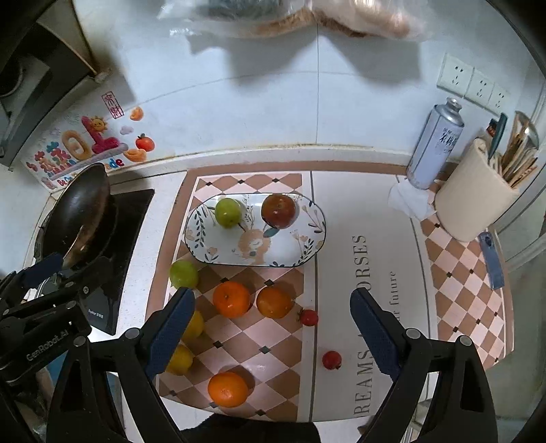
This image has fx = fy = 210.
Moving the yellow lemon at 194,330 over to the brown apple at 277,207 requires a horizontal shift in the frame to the right.
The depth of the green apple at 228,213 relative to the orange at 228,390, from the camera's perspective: farther.
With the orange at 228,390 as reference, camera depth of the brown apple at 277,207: farther.
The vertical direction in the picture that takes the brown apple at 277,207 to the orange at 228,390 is down.
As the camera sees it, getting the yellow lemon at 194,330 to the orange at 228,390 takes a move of 0.06 m right, 0.08 m down and 0.06 m back.
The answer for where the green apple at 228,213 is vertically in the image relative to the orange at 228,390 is up.
